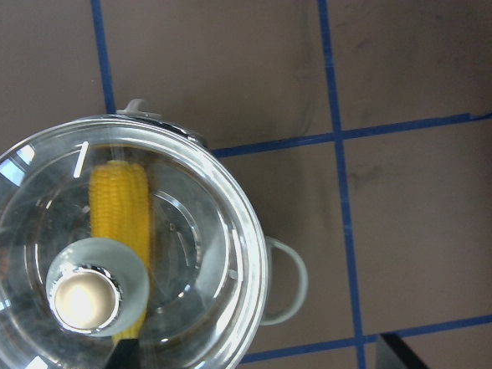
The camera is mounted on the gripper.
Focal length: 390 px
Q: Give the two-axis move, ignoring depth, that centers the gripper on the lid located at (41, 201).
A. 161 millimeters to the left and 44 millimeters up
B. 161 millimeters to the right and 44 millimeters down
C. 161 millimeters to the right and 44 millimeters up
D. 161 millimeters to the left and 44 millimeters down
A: A
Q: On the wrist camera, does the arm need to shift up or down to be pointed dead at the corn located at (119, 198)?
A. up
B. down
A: A
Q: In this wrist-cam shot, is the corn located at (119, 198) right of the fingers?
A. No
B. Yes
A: A
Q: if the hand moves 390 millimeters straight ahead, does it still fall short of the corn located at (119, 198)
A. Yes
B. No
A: B
